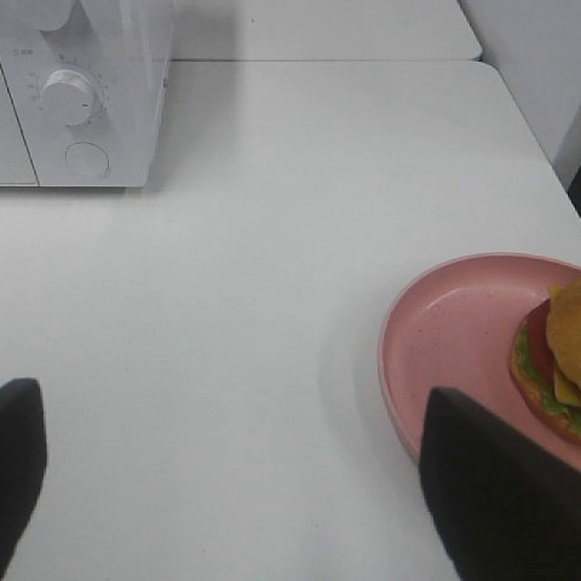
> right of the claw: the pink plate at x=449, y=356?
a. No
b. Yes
b.
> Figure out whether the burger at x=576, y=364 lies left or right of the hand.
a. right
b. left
a.
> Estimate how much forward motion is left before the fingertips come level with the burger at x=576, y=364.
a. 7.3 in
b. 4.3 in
a.
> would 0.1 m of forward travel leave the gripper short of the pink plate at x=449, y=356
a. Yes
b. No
a.
